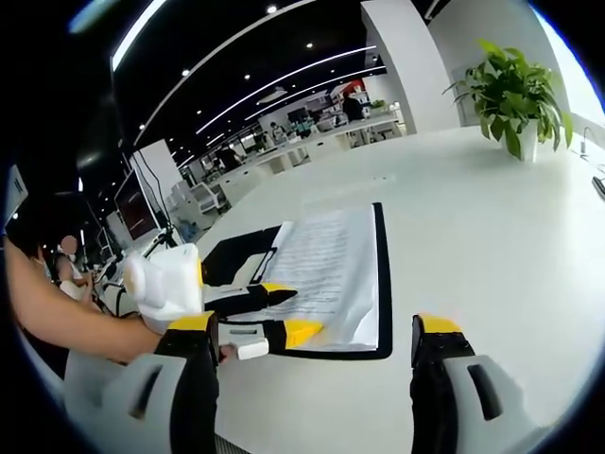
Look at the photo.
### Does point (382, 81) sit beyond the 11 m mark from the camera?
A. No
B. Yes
A

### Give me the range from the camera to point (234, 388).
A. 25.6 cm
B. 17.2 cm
B

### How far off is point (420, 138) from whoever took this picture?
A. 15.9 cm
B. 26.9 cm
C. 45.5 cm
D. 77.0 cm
D

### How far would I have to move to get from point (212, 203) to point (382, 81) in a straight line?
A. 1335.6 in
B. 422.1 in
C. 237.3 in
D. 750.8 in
C

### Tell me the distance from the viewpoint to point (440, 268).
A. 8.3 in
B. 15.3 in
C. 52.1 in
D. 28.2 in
A

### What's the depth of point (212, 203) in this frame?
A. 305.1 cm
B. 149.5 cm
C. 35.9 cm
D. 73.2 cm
A

